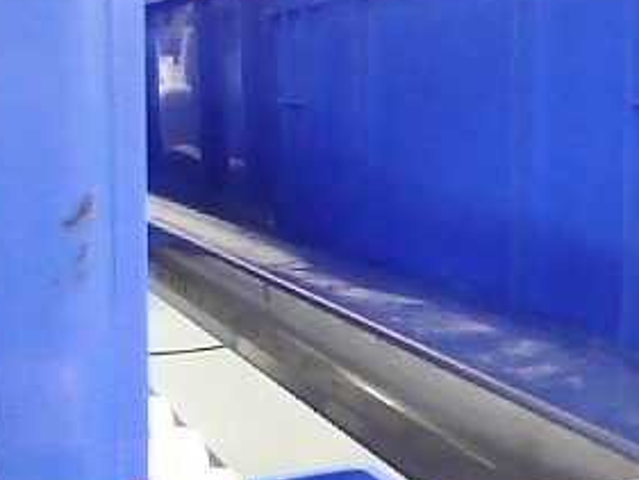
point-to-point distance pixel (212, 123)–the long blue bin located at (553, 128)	36.9 cm
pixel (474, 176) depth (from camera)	44.5 cm
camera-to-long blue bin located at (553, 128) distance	39.5 cm
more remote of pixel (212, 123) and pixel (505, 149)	pixel (212, 123)
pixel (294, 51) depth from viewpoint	58.8 cm
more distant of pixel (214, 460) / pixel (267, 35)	pixel (267, 35)
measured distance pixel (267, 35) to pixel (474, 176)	21.9 cm
